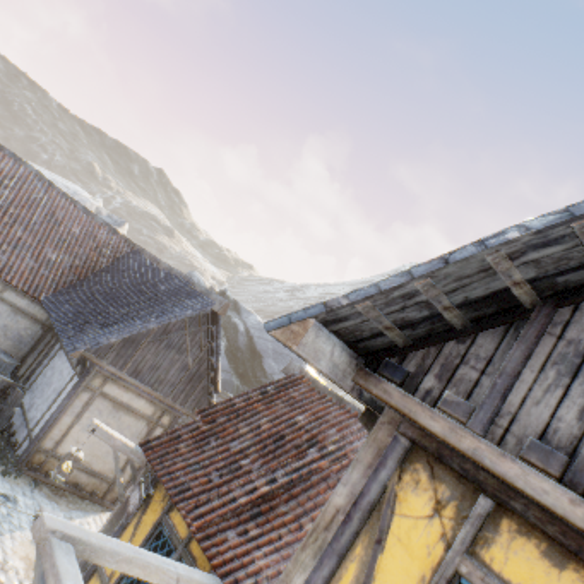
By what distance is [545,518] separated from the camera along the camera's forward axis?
124 inches

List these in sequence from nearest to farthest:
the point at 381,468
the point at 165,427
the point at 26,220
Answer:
the point at 381,468
the point at 165,427
the point at 26,220

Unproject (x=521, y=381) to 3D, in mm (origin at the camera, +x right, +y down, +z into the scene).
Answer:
(1353, 506, 3371)

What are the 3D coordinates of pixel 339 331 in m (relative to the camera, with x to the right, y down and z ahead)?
(0.33, 0.26, 3.97)

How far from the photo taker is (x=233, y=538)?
8579mm

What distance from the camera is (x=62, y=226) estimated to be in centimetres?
1820

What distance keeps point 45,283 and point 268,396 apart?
9.14m

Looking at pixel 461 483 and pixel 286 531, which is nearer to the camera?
pixel 461 483

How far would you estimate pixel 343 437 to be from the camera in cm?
1031

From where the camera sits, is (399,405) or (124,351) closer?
(399,405)

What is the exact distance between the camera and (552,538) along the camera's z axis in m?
3.08

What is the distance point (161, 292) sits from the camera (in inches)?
627

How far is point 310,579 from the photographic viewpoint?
3.87 meters

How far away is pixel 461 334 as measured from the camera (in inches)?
148

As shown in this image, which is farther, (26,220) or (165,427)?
(26,220)

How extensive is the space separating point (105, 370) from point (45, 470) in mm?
2739

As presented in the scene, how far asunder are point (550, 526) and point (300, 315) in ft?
6.12

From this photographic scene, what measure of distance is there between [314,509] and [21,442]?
28.6ft

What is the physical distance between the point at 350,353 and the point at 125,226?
36812 millimetres

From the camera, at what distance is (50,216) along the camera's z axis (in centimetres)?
1799

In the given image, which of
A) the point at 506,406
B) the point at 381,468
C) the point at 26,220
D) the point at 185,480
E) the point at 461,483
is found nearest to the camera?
the point at 506,406

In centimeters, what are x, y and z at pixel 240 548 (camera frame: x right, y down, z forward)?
(-75, 362, 840)

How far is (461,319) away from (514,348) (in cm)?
38
